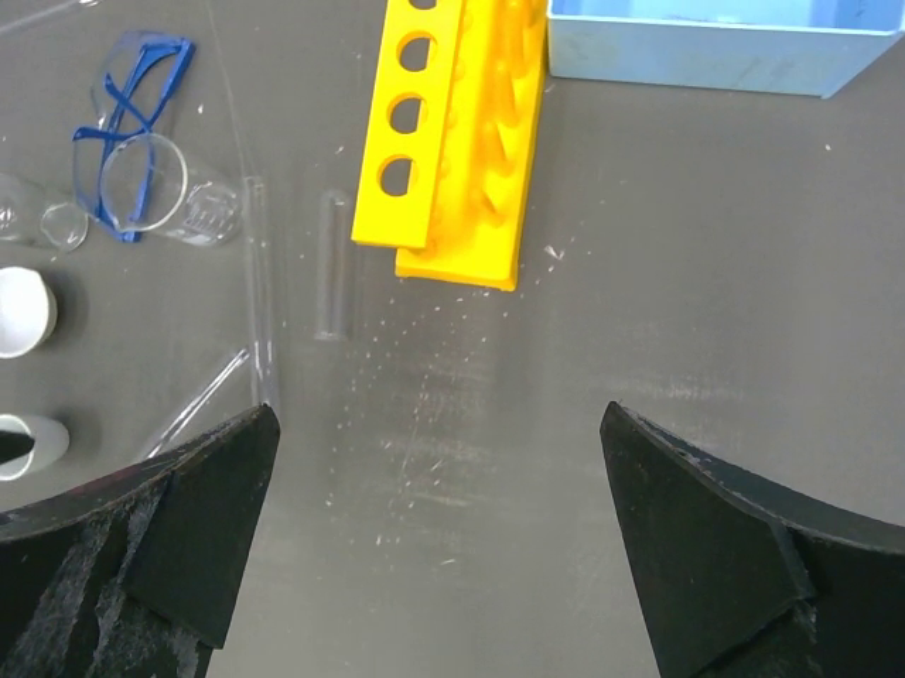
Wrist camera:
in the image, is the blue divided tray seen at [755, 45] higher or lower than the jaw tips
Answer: The blue divided tray seen at [755, 45] is higher in the image.
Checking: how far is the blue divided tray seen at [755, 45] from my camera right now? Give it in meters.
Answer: Around 0.28 meters.
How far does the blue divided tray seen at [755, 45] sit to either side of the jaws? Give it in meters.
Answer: From here, 0.16 meters to the right.
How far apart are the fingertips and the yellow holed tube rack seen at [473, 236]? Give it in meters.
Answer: I estimate 0.21 meters.
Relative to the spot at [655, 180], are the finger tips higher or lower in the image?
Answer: The finger tips are lower in the image.
